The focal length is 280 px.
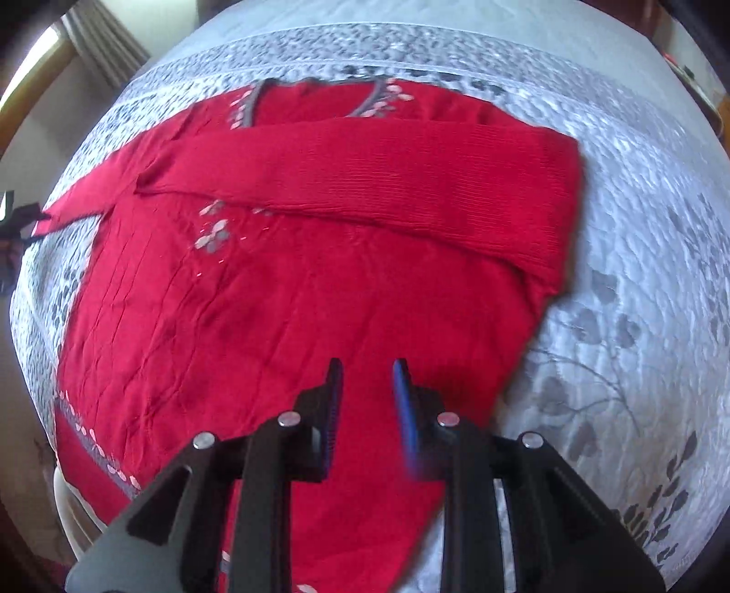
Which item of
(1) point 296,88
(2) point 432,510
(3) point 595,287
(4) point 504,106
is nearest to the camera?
(2) point 432,510

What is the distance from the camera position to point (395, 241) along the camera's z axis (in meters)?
0.169

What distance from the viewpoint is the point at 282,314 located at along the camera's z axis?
0.164 meters

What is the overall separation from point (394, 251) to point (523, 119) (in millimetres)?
194

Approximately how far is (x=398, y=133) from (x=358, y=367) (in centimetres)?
17.8

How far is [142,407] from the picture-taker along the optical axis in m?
0.152

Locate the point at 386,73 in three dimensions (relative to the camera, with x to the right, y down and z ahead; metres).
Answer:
(0.022, -0.255, 0.241)

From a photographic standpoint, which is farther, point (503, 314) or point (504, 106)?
point (504, 106)

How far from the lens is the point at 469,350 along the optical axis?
0.142 m

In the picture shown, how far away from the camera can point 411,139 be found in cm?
19.1

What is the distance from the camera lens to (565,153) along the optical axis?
0.159m

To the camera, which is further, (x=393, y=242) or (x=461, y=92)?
(x=461, y=92)

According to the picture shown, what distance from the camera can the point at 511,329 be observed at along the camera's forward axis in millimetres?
142

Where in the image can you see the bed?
(638, 205)

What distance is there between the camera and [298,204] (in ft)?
0.595

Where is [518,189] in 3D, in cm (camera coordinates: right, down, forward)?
(10.0, -7.3, 15.7)

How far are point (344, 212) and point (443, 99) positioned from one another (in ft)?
0.527

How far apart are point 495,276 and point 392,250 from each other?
63mm
